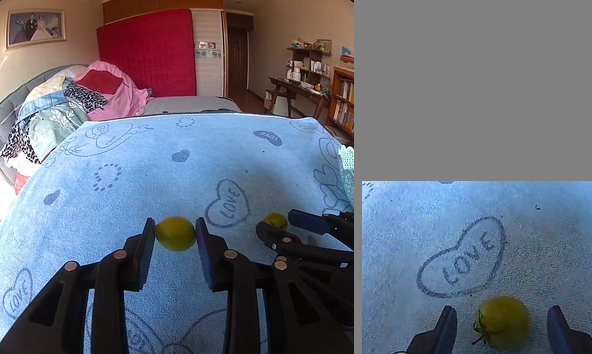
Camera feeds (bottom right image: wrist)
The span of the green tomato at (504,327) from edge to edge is three centimetres.
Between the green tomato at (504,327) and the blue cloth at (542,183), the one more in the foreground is the green tomato.
